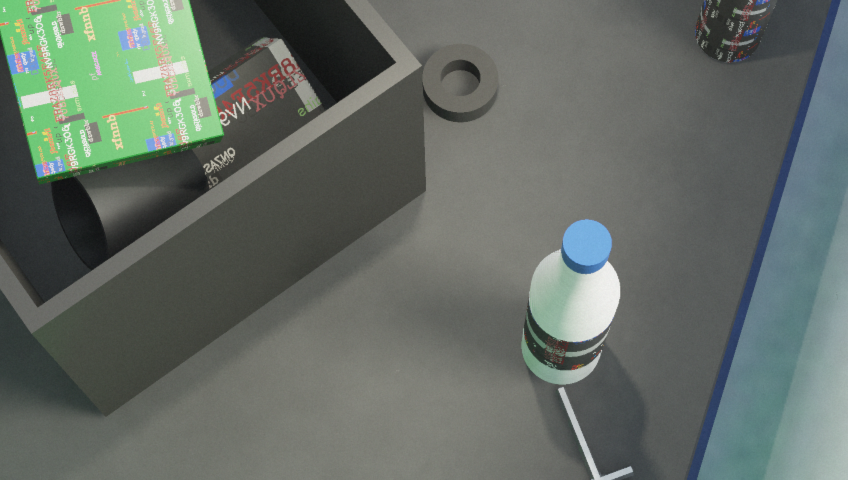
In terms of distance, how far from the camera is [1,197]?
1213 mm

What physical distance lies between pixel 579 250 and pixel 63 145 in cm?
34.4

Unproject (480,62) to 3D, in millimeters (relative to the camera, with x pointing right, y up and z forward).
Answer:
(45, 141, 1229)

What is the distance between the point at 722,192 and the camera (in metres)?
1.209

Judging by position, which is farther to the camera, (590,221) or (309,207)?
(309,207)

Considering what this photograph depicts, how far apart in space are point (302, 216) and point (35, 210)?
0.251 meters

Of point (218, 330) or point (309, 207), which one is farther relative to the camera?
point (218, 330)

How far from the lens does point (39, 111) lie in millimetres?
1011

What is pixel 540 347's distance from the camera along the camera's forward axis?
1.092m

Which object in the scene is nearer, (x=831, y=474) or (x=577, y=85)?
(x=831, y=474)

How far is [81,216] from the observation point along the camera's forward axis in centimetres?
110.6

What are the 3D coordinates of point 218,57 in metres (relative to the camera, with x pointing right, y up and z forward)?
(-0.166, 0.148, 1.252)

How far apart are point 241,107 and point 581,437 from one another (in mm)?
350

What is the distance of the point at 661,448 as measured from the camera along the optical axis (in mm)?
1141

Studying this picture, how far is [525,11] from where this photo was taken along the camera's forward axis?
126.5 cm

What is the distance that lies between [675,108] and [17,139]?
1.722 ft

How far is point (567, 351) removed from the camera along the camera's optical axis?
1.073 metres
